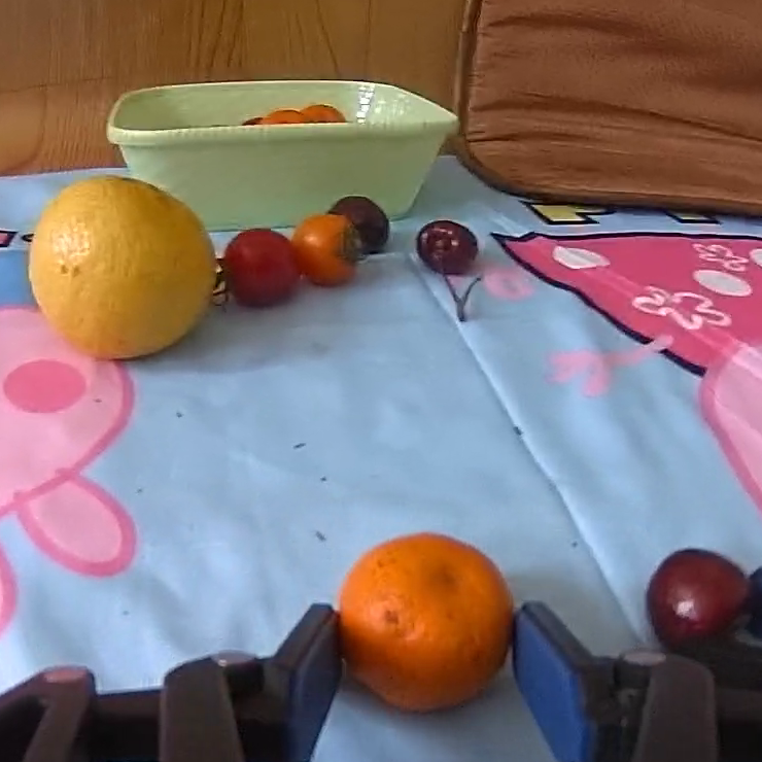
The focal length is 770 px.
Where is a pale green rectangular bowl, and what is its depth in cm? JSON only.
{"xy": [281, 158], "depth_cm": 32.3}
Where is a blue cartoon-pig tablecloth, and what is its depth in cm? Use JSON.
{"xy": [317, 397], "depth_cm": 24.0}
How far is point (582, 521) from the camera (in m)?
0.208
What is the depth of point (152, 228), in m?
0.224
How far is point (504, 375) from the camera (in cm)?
26.1
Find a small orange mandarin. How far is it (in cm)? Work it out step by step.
Location: (425, 621)
Endpoints: (414, 534), (440, 711)
Apparent size = √((440 − 414)² + (711 − 534)²) = 179 px
Actual size ≈ 3.5 cm
Depth = focal length × actual size / apparent size = 770 × 3.5 / 179 = 15.1 cm
